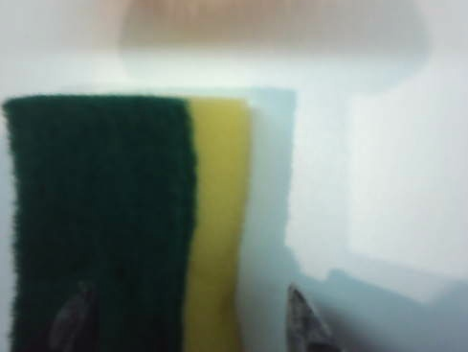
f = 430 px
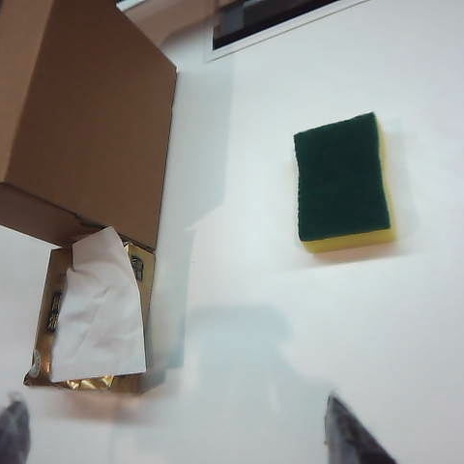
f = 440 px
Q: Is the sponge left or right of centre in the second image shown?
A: Right
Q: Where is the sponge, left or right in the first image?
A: Left
